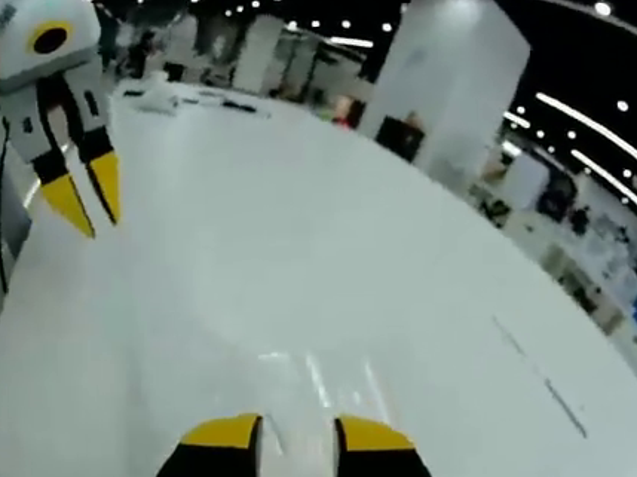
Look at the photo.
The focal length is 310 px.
What is the depth separation between the surface at 474,430 and the white pillar @ 456,70, the farther of the two?
a: 62.7 cm
b: 187.9 cm
c: 325.2 cm
d: 108.6 cm
Answer: b: 187.9 cm
What is the depth separation between the surface at 235,400 and the surface at 495,294, the farther of the two?
a: 49.7 cm
b: 31.7 cm
Answer: b: 31.7 cm
What is the depth separation between the surface at 366,352 and the surface at 303,202, the farther of the two?
a: 12.1 cm
b: 23.3 cm
c: 44.9 cm
Answer: b: 23.3 cm
What's the depth to the surface at 466,283?
a: 29.3 cm
b: 49.3 cm
c: 17.4 cm
d: 10.3 cm
Answer: b: 49.3 cm
